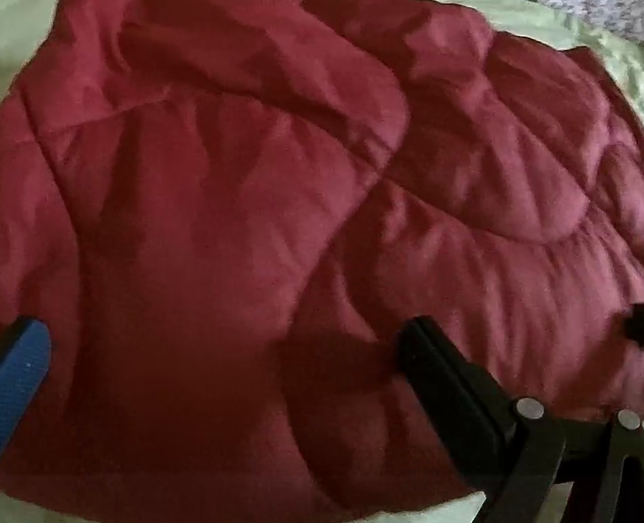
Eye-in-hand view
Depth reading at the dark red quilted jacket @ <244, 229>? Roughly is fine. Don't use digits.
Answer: Thirteen centimetres.
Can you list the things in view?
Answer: A red quilted piece of fabric, pale green cloth beneath it, black gripper parts and a blue-tipped piece at the left edge.
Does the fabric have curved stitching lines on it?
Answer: Yes, it does.
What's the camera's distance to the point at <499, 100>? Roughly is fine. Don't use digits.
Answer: Twenty-one centimetres.
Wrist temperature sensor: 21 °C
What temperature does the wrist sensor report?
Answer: The wrist sensor reports 21 °C.
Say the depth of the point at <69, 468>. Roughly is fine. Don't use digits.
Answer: Ten centimetres.
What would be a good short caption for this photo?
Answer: Gripper over quilted red fabric
